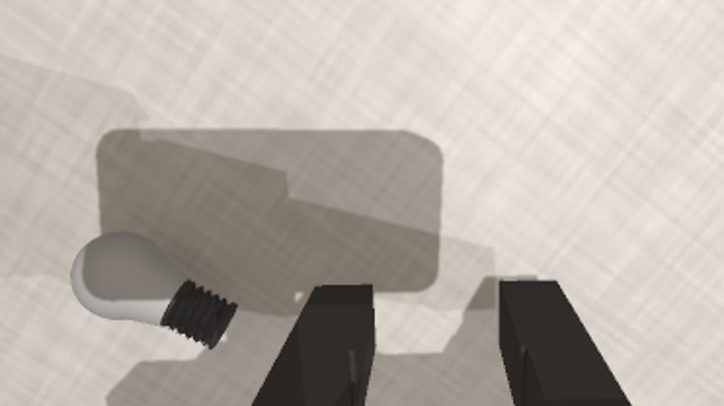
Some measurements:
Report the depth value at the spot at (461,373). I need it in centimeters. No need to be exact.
17
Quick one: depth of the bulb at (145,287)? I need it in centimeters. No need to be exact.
16
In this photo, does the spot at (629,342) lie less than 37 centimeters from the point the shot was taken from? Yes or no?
Yes
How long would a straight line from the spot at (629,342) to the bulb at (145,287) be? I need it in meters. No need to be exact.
0.13
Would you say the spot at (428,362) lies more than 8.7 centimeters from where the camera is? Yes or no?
Yes
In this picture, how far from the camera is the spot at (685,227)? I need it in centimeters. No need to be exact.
16
